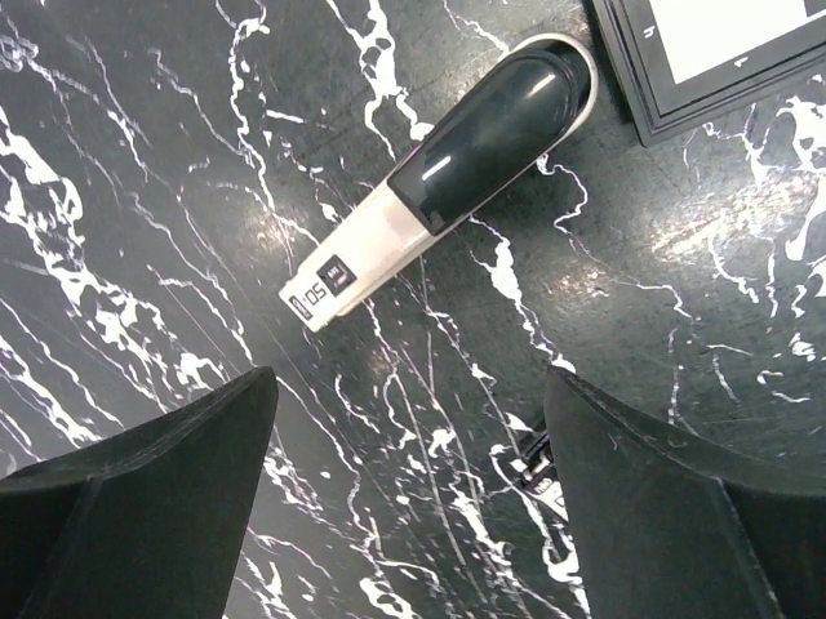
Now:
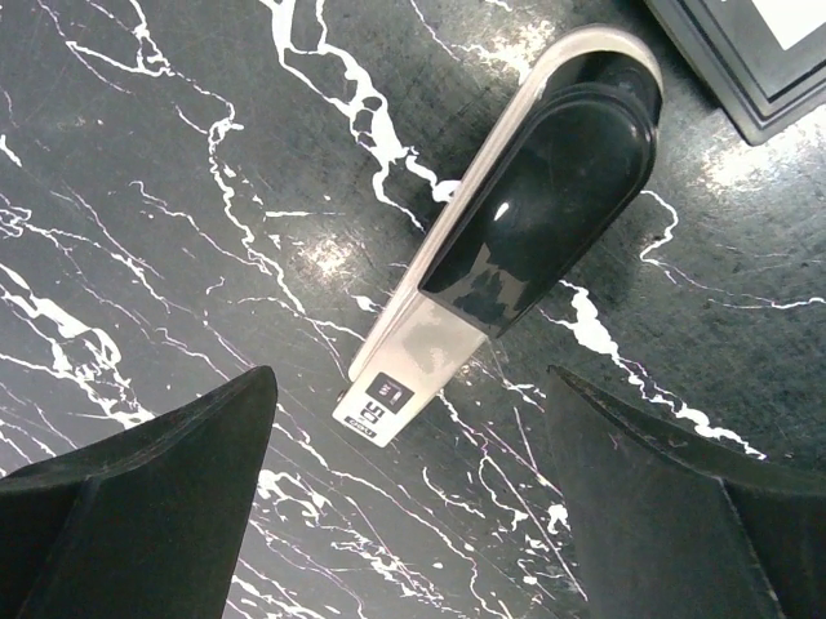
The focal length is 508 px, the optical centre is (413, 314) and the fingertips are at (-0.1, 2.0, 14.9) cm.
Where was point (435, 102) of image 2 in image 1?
[432, 57]
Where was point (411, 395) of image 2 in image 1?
[353, 280]
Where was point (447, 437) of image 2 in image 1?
[365, 350]
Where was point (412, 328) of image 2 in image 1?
[372, 219]
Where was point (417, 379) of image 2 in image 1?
[362, 267]
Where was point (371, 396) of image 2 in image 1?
[319, 277]
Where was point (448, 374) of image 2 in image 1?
[387, 271]
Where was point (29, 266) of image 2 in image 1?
[16, 102]
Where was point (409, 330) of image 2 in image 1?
[369, 221]
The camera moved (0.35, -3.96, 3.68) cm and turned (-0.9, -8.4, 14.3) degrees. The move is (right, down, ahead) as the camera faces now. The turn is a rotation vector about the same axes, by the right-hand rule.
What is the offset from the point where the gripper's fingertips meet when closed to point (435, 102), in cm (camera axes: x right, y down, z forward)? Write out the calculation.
Match in image 1: (432, 57)
Lens distortion: small
Without the rotation = (432, 57) rotated by (0.9, 8.4, -14.3) degrees = (441, 39)
Shift in y = 39 - 102 = -63 px
Pixels from centre = 39 - 314 = -275 px
Depth = (focal length * move down - pixels from centre * move ahead) / shift = (508 * (-3.96) - (-275) * 3.68) / (-63) = (-2011.68 - (-1012)) / (-63) = -999.68 / (-63) = 15.9 cm
Right of the camera = (x - centre x) * depth / focal length = (435 - 413) * 15.9 / 508 = 0.7 cm
Down from the camera = (y - centre y) * depth / focal length = (102 - 314) * 15.9 / 508 = -6.6 cm
Offset = (right, down, depth) - fingertips = (0.7, -6.6, 15.9) - (-0.1, 2.0, 14.9) = (0.8, -8.6, 1.0) cm
Between the fingers? no
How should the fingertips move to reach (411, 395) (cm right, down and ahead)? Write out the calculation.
Match in image 1: (353, 280)
Lens distortion: small
Without the rotation = (353, 280) rotated by (0.9, 8.4, -14.3) degrees = (419, 279)
Shift in y = 279 - 395 = -116 px
Pixels from centre = 279 - 314 = -35 px
Depth = (focal length * move down - pixels from centre * move ahead) / shift = (508 * (-3.96) - (-35) * 3.68) / (-116) = (-2011.68 - (-128.8)) / (-116) = -1882.88 / (-116) = 16.2 cm
Right of the camera = (x - centre x) * depth / focal length = (411 - 413) * 16.2 / 508 = -0.1 cm
Down from the camera = (y - centre y) * depth / focal length = (395 - 314) * 16.2 / 508 = 2.6 cm
Offset = (right, down, depth) - fingertips = (-0.1, 2.6, 16.2) - (-0.1, 2.0, 14.9) = (0.0, 0.6, 1.3) cm
Between the fingers? maybe
